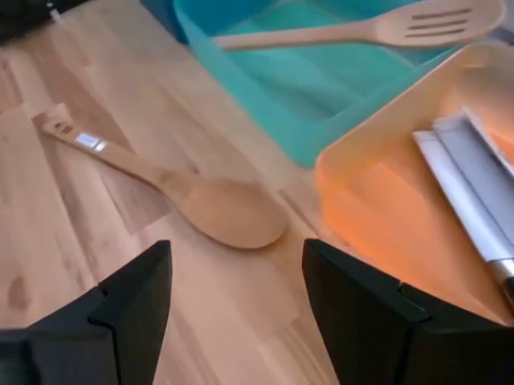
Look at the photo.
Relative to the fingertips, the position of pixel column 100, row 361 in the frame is lower.
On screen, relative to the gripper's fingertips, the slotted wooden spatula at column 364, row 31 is higher.
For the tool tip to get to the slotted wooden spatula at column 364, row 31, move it 5 inches to the right, 3 inches up and 9 inches forward.
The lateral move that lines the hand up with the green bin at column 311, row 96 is 4 inches to the right.
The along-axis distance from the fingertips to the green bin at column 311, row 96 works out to 11 inches.
